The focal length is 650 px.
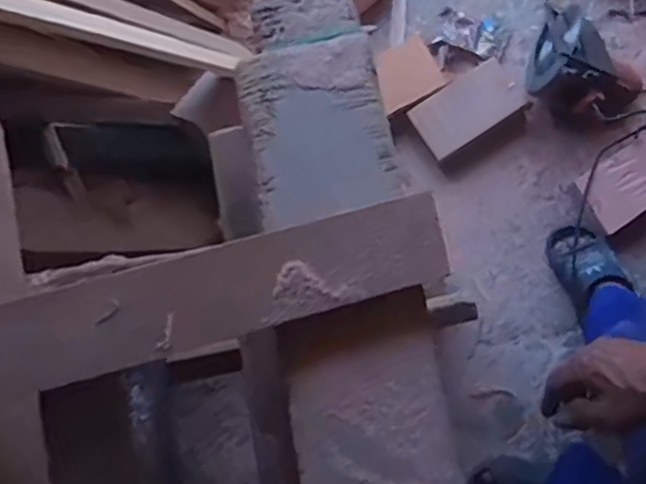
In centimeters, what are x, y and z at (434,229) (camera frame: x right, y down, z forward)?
(10.2, -1.1, 59.1)

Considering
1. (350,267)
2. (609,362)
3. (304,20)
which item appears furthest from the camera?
(304,20)

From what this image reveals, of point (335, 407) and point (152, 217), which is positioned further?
point (152, 217)

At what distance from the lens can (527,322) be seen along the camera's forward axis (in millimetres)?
1255

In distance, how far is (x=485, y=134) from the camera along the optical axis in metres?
1.275

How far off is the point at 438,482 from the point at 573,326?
0.734m

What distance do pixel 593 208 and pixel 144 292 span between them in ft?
2.899

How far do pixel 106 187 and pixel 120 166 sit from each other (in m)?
0.043

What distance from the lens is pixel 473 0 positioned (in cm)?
133.9

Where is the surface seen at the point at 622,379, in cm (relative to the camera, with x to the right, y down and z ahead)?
(24.5, 11.4, 51.7)

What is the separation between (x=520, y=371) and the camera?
1242 millimetres

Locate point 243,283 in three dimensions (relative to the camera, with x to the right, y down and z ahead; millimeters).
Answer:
(-62, 32, 605)

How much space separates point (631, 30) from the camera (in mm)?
1256

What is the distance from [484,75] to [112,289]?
2.964 feet

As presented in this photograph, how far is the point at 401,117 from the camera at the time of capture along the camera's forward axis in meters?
1.255

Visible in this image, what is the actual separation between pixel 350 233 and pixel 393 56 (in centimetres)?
77.3

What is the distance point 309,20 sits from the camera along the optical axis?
70.3cm

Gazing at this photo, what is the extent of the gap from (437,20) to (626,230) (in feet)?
1.954

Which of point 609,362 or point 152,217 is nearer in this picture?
point 609,362

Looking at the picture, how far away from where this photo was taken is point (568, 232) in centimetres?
122.3

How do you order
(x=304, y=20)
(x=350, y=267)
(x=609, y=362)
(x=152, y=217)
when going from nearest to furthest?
(x=609, y=362), (x=350, y=267), (x=304, y=20), (x=152, y=217)

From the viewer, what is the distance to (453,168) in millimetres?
1277
